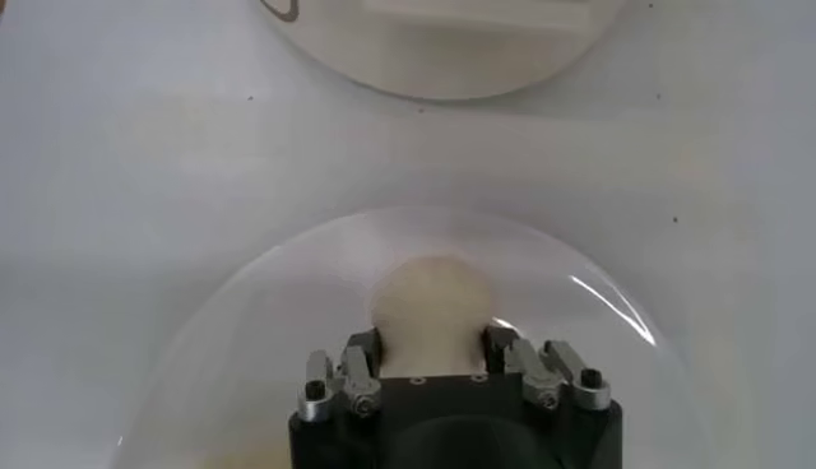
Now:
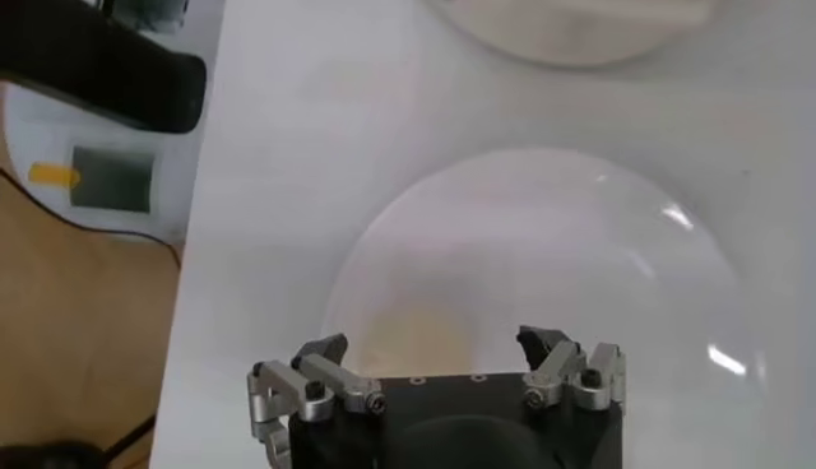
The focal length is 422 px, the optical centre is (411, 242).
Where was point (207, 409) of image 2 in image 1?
out of view
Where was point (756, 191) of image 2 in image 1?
[679, 238]
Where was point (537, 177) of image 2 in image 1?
[415, 240]
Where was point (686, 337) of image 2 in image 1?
hidden
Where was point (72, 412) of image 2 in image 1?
out of view
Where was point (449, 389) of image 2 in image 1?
on the gripper
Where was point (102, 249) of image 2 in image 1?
out of view
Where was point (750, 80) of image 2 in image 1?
[657, 112]
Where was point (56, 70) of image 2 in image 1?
out of view
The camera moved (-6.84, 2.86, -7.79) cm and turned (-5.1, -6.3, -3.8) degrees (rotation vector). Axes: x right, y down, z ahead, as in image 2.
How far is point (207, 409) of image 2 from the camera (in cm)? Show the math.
Match in image 1: out of view, so can't triangulate
Depth ≈ 31.4 cm
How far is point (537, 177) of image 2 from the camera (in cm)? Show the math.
Match in image 1: (415, 240)
Lens distortion: small
Without the rotation = (415, 240) rotated by (5.1, 6.3, 3.8) degrees = (463, 204)
Shift in x = 463 - 537 = -74 px
Pixels from centre = 463 - 411 = 52 px
Depth = (focal length * move right - pixels from centre * move ahead) / shift = (422 * (-6.84) - 52 * (-7.79)) / (-74) = (-2886.48 - (-405.08)) / (-74) = -2481.4 / (-74) = 33.5 cm
